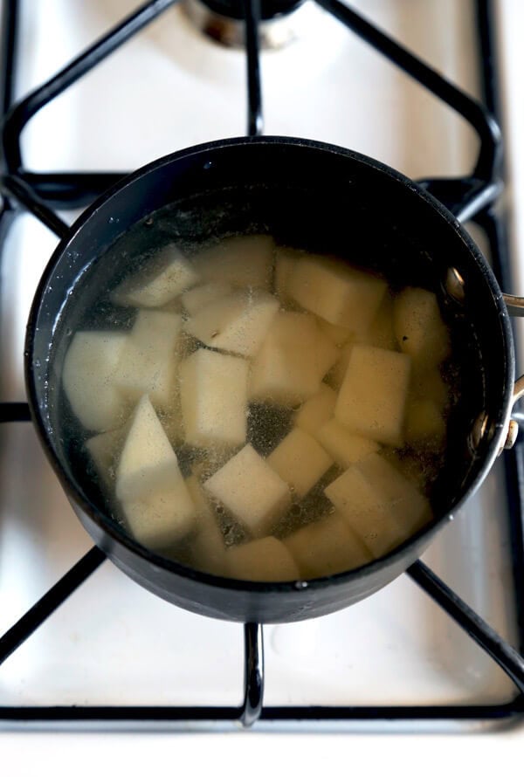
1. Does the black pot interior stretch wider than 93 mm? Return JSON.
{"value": true}
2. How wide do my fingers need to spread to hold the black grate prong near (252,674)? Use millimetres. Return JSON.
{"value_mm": 7}
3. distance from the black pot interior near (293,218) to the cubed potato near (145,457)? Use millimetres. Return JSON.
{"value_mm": 121}
